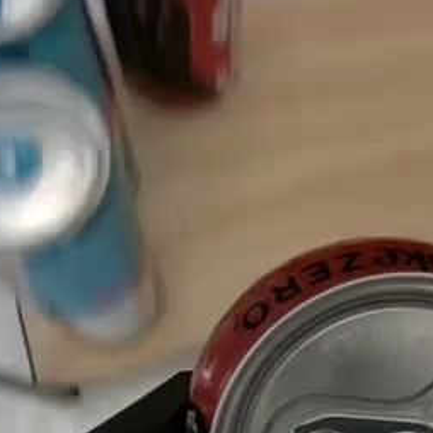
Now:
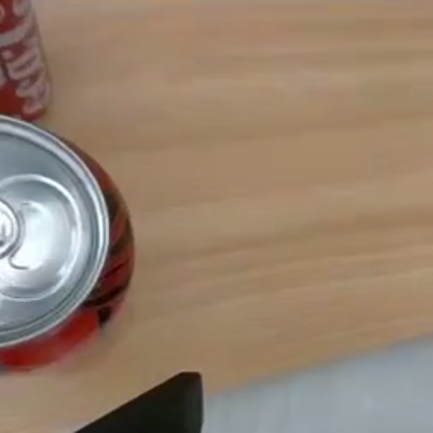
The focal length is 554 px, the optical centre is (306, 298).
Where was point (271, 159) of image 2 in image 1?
[416, 95]
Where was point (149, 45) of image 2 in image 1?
[307, 22]
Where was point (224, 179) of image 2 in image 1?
[380, 114]
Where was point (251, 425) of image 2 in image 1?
hidden
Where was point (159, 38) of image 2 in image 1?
[313, 16]
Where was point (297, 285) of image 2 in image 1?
out of view
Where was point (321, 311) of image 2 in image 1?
out of view
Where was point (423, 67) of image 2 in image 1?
out of view
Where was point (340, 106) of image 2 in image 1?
out of view
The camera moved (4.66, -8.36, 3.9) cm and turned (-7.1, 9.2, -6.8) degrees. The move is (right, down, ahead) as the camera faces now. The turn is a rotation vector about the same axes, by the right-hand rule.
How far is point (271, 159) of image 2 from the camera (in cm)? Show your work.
Match in image 1: (416, 95)
Lens distortion: small
Corrected for the turn = (416, 95) rotated by (7.1, -9.2, 6.8) degrees = (357, 29)
Shift in y = 29 - 159 = -130 px
Pixels from centre = 29 - 298 = -269 px
Depth = (focal length * move down - pixels from centre * move ahead) / shift = (554 * (-8.36) - (-269) * 3.9) / (-130) = (-4631.44 - (-1049.1)) / (-130) = -3582.34 / (-130) = 27.6 cm
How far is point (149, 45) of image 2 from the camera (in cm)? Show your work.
Match in image 1: (307, 22)
Lens distortion: small
Corrected for the turn = (307, 22) rotated by (7.1, -9.2, 6.8) degrees = (254, -76)
Shift in y = -76 - 45 = -121 px
Pixels from centre = -76 - 298 = -374 px
Depth = (focal length * move down - pixels from centre * move ahead) / shift = (554 * (-8.36) - (-374) * 3.9) / (-121) = (-4631.44 - (-1458.6)) / (-121) = -3172.84 / (-121) = 26.2 cm
